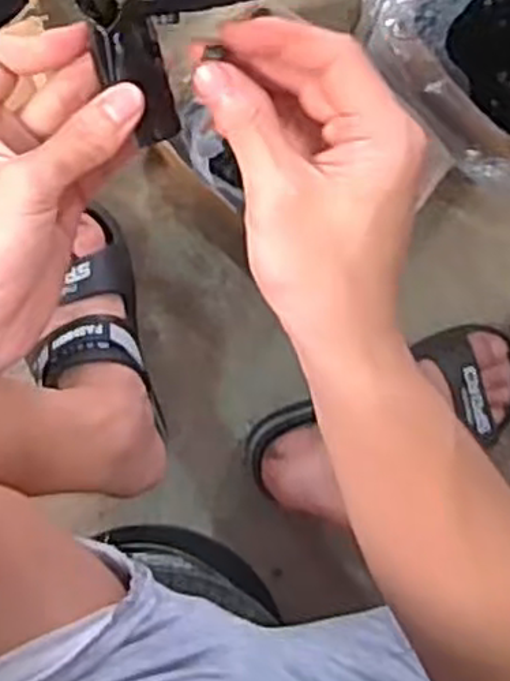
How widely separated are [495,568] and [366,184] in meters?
0.184

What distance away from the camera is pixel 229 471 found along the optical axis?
0.836 metres

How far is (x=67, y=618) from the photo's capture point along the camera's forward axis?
1.912 ft

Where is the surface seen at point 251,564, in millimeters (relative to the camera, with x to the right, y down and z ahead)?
(-7, 195, 845)

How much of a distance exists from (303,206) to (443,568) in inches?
7.08

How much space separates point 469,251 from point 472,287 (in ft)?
0.110

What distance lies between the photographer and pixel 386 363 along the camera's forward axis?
14.78 inches

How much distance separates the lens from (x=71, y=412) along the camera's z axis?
25.86 inches

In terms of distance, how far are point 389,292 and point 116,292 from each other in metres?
0.422

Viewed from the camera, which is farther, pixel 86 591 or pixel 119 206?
pixel 119 206

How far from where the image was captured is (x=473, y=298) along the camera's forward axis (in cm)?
86.7

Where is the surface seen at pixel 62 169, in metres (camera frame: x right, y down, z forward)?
(-0.078, -0.069, 0.352)

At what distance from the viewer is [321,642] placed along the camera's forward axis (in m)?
0.634

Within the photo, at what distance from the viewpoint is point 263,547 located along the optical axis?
2.786ft

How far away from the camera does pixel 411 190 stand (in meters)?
0.353

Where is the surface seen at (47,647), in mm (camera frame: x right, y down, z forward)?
(-126, 180, 554)

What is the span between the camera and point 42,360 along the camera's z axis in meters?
0.731

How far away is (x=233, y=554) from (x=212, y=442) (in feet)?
0.326
